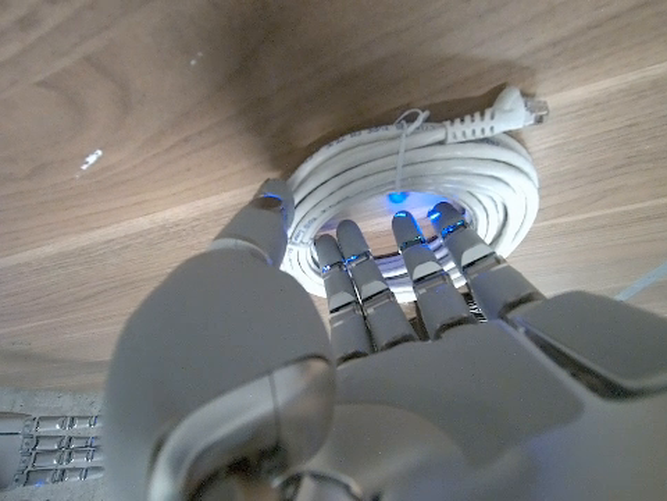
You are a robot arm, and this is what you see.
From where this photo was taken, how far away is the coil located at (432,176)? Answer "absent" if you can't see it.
about 14.0 centimeters
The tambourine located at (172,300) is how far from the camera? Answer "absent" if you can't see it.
absent
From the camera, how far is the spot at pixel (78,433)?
about 43.1 centimeters
